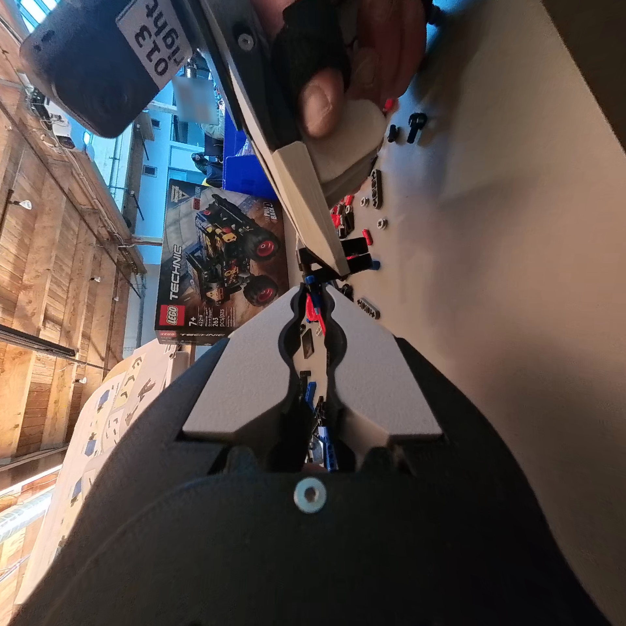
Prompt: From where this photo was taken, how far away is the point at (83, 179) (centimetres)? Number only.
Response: 458.4

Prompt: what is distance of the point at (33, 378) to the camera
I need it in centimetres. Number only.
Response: 404.3

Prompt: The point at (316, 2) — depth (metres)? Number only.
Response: 0.104

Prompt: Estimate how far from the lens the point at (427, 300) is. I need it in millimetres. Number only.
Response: 154

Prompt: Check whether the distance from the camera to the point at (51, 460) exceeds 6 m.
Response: No.

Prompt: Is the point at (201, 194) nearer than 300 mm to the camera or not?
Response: No.

